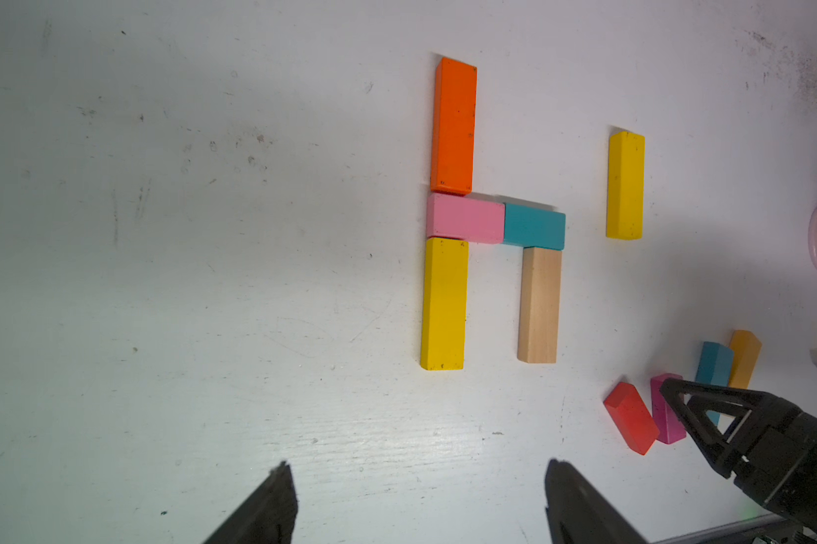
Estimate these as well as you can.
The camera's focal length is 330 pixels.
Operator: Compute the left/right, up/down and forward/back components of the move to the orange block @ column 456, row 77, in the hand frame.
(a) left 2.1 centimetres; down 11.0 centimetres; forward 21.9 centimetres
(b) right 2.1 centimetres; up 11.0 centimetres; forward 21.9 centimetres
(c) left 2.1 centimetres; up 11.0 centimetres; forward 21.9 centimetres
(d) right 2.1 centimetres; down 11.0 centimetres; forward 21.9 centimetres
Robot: b
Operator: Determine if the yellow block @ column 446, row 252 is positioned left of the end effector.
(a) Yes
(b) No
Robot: b
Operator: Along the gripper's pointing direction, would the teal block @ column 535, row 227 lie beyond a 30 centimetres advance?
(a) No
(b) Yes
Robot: a
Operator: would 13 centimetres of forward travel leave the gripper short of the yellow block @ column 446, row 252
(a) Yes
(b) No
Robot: a
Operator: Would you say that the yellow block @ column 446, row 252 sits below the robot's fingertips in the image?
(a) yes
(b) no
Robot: b
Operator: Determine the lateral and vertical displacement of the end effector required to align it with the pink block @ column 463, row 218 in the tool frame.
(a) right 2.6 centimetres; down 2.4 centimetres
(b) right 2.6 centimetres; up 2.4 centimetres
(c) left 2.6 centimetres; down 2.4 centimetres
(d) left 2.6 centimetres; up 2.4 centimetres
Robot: b
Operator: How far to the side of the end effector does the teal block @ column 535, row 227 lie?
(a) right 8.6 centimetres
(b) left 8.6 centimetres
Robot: a
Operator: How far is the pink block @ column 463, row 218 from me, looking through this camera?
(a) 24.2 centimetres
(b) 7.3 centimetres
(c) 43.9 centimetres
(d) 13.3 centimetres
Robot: a
